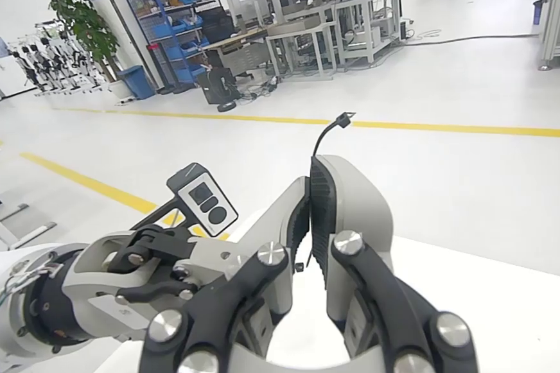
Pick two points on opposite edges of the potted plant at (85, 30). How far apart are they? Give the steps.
Real span ≈ 49.8 cm
Edges: (77, 38), (102, 18)
Span in pixels = √((102 - 77)² + (38 - 18)²) = 32 px
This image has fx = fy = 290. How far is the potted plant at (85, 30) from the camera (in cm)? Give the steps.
Depth = focal length × real span / span in pixels = 290 × 49.8 / 32 = 451.3 cm
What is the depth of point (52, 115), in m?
5.167
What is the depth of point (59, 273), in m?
0.183
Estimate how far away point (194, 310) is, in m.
0.072
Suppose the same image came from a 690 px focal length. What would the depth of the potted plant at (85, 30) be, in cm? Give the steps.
Depth = focal length × real span / span in pixels = 690 × 49.8 / 32 = 1073.8 cm
